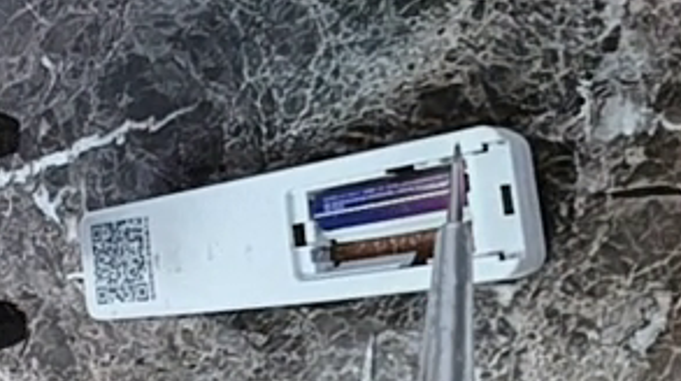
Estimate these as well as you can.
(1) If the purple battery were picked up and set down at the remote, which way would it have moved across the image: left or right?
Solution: left
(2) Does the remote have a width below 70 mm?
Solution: yes
